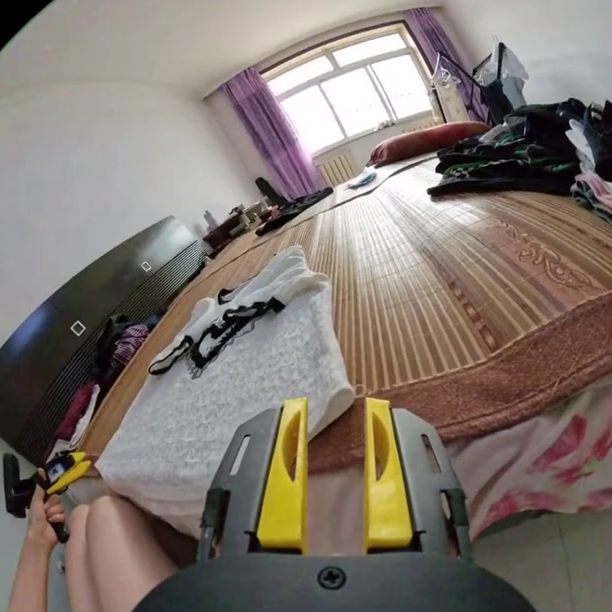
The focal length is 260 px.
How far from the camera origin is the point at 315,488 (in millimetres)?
200

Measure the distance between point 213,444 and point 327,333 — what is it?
0.227 m

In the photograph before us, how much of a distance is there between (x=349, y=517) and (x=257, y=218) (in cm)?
330.7

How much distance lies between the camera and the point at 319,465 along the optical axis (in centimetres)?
20.9

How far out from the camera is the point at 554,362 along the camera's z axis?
141 millimetres

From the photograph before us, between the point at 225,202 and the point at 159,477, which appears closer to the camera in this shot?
the point at 159,477

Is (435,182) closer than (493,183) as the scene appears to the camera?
No

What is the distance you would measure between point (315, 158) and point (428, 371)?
5305 mm

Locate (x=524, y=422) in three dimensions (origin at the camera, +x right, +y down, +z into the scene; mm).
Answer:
(163, 78, 136)

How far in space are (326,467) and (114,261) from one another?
2.295m

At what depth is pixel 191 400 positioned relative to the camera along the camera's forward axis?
449 millimetres

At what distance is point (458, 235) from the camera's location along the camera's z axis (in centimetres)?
38.6

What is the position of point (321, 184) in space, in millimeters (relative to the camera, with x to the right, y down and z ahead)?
(242, -2322, 4790)

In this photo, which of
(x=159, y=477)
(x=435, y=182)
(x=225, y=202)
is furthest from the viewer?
(x=225, y=202)

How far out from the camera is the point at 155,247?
2249 mm

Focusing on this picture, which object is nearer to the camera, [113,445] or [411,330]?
[411,330]

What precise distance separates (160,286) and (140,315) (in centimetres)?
37.1

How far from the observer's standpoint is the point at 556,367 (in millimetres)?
137

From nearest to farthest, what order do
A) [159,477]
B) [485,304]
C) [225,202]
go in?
[485,304]
[159,477]
[225,202]

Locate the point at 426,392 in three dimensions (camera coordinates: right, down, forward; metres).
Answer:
(0.109, 0.075, 0.209)

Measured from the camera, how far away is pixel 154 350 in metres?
0.971

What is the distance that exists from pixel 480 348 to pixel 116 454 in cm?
73.1

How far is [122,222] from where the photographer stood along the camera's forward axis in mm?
2070
